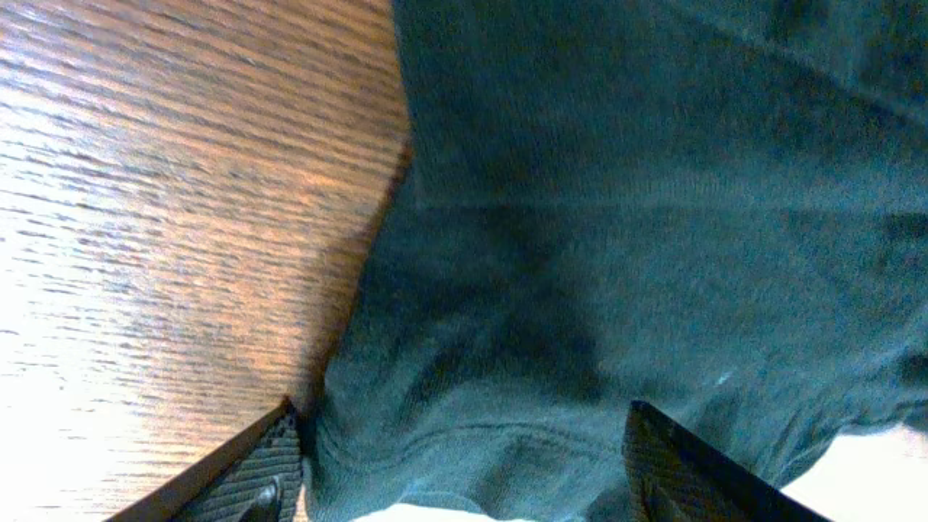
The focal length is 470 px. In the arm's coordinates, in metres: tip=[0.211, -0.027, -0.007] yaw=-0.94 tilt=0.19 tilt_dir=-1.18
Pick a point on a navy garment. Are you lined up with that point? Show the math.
Navy garment: at (653, 241)
Where the gripper would land: (457, 409)
Gap right in the image ≈ 0.039 m
Gap up in the image ≈ 0.035 m
Image right, in the arm's axes = (cos(yaw), sin(yaw)) = (cos(-0.94), sin(-0.94)) = (0.590, -0.808)
Image up, in the arm's axes = (-sin(yaw), cos(yaw)) = (0.808, 0.590)
Move = gap right × image right + gap up × image up = 0.039 × (0.590, -0.808) + 0.035 × (0.808, 0.590) = (0.051, -0.011) m
New position = tip + move = (0.211, -0.027) + (0.051, -0.011) = (0.262, -0.038) m
Distance to move = √(0.051² + (-0.011)²) = 0.052 m
Lined up (within 0.02 m)? 0.052 ≥ 0.02, so no
